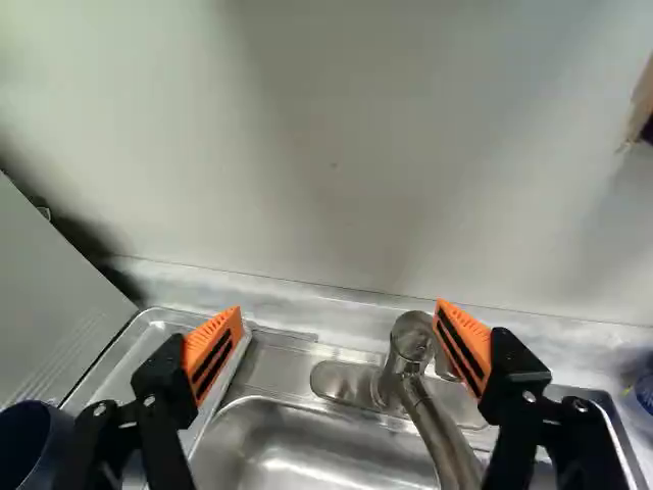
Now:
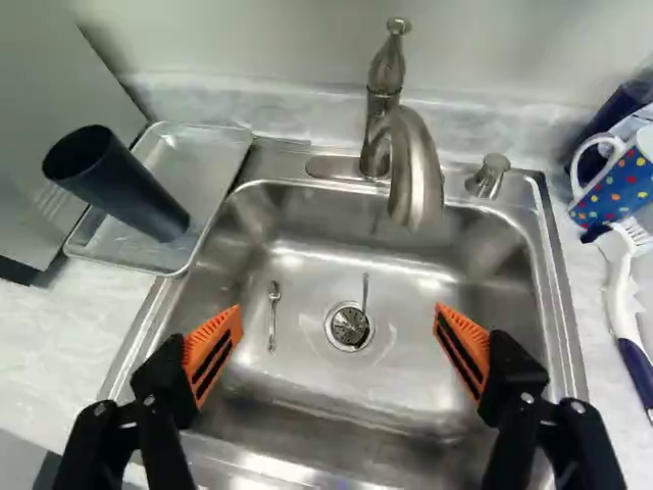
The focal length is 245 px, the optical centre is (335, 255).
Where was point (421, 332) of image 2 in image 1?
out of view
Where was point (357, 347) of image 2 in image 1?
out of view
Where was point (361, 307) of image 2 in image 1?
out of view
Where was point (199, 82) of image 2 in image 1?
[200, 277]
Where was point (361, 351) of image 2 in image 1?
out of view
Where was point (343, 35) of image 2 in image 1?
[358, 257]
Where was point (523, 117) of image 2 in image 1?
[578, 341]
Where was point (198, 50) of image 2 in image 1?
[203, 252]
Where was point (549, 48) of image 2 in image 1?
[603, 283]
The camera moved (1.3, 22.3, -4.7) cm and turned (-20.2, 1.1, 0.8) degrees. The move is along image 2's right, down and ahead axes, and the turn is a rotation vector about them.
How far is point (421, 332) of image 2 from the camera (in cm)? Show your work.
Same point in image 1: out of view, so can't triangulate
Estimated depth ≈ 54.9 cm
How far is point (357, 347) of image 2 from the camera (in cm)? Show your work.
Same point in image 1: out of view, so can't triangulate
Estimated depth ≈ 54.6 cm
